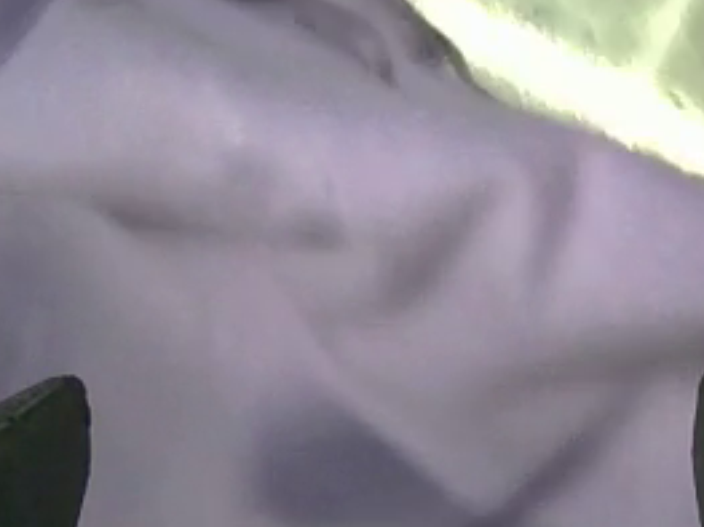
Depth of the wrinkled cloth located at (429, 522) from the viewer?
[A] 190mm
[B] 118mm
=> A
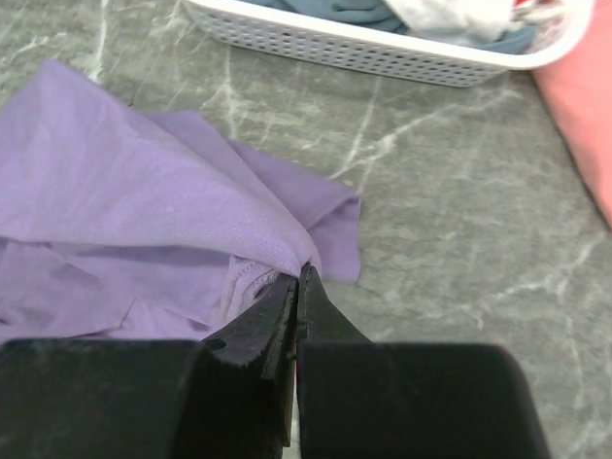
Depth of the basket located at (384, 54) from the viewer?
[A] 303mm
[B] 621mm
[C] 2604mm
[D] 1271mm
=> A
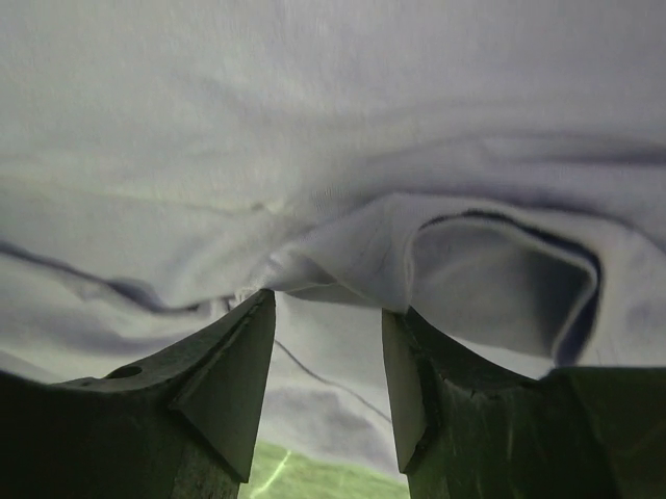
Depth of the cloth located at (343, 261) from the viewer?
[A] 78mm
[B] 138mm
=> B
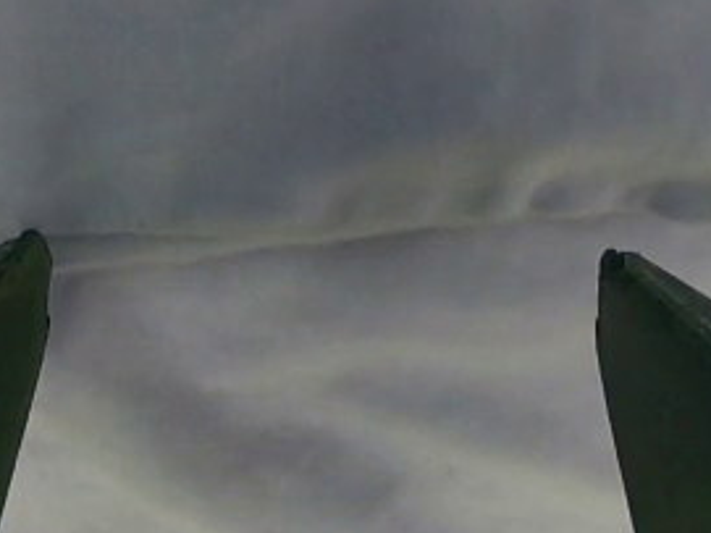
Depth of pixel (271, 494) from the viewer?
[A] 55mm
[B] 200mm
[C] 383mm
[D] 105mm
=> B
